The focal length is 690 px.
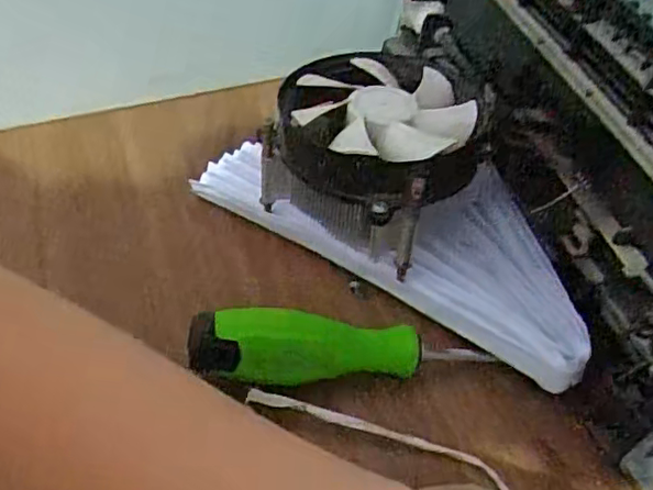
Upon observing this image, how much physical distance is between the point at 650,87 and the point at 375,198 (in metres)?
0.111

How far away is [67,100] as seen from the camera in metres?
0.372

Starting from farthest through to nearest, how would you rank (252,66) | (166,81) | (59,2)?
(252,66)
(166,81)
(59,2)

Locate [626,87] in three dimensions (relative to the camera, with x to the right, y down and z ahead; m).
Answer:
(0.117, -0.062, 0.269)

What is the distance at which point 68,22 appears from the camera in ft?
0.974

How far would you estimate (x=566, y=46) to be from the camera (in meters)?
0.296

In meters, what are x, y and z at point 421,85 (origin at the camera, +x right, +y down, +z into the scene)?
(0.044, -0.074, 0.316)

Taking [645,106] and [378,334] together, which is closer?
[645,106]

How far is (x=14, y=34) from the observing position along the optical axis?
1.079ft

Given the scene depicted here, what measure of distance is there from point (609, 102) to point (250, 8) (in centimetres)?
26.2

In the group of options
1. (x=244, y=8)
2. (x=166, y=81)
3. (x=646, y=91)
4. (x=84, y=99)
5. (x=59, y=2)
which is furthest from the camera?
(x=244, y=8)

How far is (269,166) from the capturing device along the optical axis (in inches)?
12.58

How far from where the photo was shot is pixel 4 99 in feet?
1.268

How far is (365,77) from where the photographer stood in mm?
333

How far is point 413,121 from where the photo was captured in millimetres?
301

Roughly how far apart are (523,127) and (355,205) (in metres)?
0.088

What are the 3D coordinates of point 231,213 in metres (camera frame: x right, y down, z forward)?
(-0.048, -0.016, 0.350)

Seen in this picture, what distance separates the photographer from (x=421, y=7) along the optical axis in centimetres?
41.0

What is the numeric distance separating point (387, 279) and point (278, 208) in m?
0.062

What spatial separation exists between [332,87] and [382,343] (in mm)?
122

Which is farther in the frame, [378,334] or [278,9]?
[278,9]

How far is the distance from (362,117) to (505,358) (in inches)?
4.81
